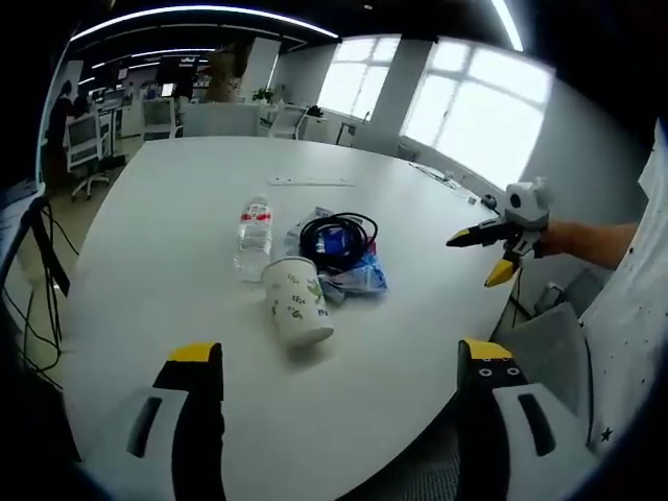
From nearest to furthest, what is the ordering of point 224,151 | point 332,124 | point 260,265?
point 260,265 → point 224,151 → point 332,124

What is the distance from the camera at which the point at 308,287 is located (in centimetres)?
21.8

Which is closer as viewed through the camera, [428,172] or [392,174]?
[392,174]

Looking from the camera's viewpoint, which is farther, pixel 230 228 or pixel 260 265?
pixel 230 228

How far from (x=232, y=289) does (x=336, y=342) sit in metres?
0.146

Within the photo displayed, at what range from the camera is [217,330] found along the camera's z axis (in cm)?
20.2

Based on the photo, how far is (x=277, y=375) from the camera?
0.615ft

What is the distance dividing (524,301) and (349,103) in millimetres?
4162

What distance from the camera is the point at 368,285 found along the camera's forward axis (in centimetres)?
30.6

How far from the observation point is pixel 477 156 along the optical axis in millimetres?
2056

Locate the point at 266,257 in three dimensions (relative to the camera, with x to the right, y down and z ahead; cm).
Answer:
(-9.8, 1.2, 28.2)

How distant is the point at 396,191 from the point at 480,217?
0.603m

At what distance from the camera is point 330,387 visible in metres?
0.193

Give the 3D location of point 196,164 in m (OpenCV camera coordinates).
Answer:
(-0.430, -0.251, 0.521)

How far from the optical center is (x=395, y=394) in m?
0.202

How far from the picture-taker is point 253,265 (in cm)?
27.2

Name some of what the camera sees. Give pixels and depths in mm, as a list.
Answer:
- round white desk (157,240): 262 mm

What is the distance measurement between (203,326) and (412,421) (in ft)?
0.835
